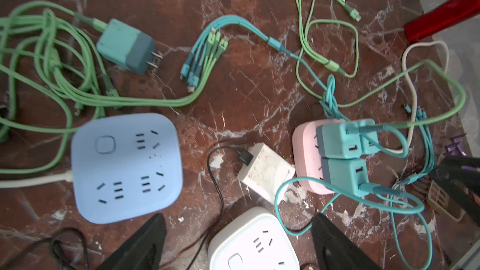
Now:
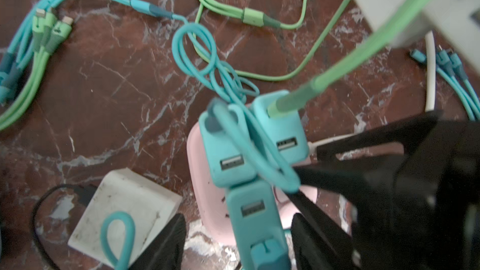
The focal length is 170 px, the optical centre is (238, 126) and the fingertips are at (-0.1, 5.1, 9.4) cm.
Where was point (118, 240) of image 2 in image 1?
[269, 181]
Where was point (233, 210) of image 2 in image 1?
[352, 168]
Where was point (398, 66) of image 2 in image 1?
[397, 111]
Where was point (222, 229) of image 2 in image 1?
[319, 184]
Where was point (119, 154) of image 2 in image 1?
[250, 134]
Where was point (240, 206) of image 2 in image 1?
[355, 167]
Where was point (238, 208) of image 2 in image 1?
[354, 168]
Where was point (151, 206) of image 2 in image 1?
[285, 166]
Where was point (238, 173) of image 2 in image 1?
[355, 153]
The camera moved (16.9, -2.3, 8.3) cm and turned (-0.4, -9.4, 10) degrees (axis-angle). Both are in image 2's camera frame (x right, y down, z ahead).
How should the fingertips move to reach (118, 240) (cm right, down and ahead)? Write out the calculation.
Same point in image 1: (269, 181)
Lens distortion: small
Without the rotation = (269, 181) rotated by (0.4, 9.4, -10) degrees = (308, 173)
Parallax in x = 308 - 118 = 190 px
Pixels from centre = 308 - 238 = 70 px
Depth = (focal length · move right - pixels from centre · move ahead) / parallax = (170 · 16.9 - 70 · 8.3) / 190 = (2873 - 581) / 190 = 2292 / 190 = 12.1 cm
Right of the camera ≈ -8.6 cm
Down from the camera ≈ 7.6 cm
Offset = (right, down, depth) - fingertips = (-8.6, 7.6, 12.1) - (-0.1, 5.1, 9.4) = (-8.5, 2.5, 2.7) cm
If I closed now, would that point be between the fingertips? no
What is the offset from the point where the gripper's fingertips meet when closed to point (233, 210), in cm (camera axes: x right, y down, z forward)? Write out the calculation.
Same point in image 1: (352, 168)
Lens distortion: small
Without the rotation = (352, 168) rotated by (0.4, 9.4, -10) degrees = (404, 147)
Parallax in x = 404 - 233 = 171 px
Pixels from centre = 404 - 238 = 166 px
Depth = (focal length · move right - pixels from centre · move ahead) / parallax = (170 · 16.9 - 166 · 8.3) / 171 = (2873 - 1377.8) / 171 = 1495.2 / 171 = 8.7 cm
Right of the camera ≈ -0.3 cm
Down from the camera ≈ 4.0 cm
Offset = (right, down, depth) - fingertips = (-0.3, 4.0, 8.7) - (-0.1, 5.1, 9.4) = (-0.2, -1.1, -0.7) cm
If I closed now, would that point be between the fingertips? maybe
